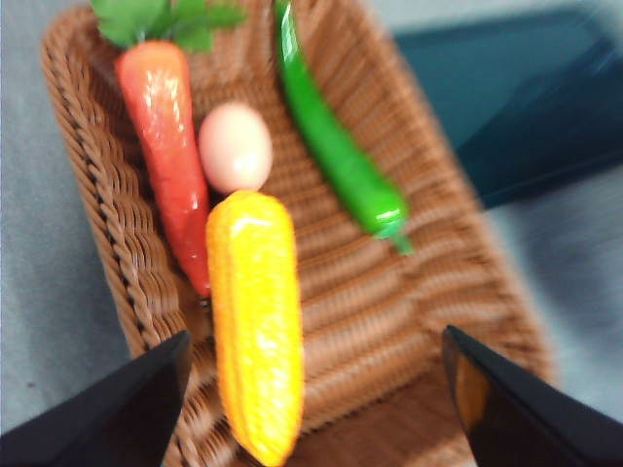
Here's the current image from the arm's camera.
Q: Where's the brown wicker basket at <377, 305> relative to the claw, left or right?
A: right
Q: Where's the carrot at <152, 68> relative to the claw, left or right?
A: left
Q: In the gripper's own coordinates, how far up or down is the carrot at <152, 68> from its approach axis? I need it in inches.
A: 2.8in up
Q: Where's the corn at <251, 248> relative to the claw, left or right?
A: left
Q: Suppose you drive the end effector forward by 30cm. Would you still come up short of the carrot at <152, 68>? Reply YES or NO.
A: NO
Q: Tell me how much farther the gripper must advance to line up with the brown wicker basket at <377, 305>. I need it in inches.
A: roughly 5.6in
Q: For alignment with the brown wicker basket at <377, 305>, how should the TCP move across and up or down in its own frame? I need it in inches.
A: 1.4in to the right and 2.8in down
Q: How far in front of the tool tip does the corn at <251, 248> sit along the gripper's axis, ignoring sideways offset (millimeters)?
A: roughly 104mm
